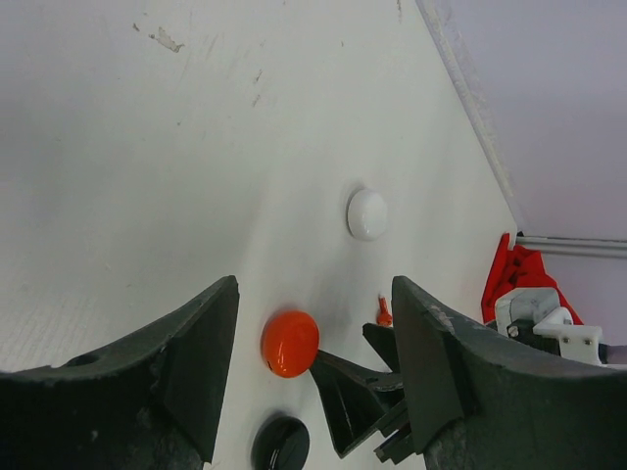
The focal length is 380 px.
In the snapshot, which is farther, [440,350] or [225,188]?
[225,188]

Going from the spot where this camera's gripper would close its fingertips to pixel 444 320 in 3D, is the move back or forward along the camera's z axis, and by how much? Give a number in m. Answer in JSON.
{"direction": "back", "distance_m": 0.051}

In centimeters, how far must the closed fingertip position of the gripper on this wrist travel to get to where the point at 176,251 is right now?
10.6

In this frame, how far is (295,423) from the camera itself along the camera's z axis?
0.931 ft

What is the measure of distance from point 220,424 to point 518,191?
71.2 centimetres

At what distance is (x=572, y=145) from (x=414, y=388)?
0.622m

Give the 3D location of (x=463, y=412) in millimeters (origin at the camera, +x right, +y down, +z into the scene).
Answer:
(29, 36, 77)

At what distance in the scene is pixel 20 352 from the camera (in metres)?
0.164

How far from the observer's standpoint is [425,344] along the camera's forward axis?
10.2 centimetres

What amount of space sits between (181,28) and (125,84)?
0.050m

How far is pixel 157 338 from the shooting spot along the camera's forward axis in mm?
87

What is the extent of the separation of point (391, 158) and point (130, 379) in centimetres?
37.7

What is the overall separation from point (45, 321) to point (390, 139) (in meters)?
0.336

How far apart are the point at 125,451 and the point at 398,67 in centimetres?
42.3

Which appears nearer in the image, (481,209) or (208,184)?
(208,184)

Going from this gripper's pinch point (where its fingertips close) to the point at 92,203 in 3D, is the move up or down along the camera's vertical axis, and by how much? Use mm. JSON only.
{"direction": "up", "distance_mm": 34}

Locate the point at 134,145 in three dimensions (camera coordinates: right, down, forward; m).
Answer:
(-0.096, -0.046, 0.197)

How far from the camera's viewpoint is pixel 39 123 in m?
0.165

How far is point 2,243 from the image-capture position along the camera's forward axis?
15.7 cm

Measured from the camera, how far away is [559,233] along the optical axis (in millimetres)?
862

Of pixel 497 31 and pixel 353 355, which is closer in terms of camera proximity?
pixel 353 355

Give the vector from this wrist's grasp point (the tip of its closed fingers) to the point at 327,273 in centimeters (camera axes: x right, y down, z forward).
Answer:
(0.9, 1.5, 18.1)

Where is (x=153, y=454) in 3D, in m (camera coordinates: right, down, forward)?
(-0.031, 0.041, 0.070)

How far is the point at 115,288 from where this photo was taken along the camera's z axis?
194 mm

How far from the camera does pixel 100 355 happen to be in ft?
0.251

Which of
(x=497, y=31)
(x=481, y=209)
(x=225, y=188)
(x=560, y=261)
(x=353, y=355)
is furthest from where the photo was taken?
(x=560, y=261)

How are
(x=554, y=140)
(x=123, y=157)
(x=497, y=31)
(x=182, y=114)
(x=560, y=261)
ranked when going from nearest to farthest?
(x=123, y=157) < (x=182, y=114) < (x=497, y=31) < (x=554, y=140) < (x=560, y=261)
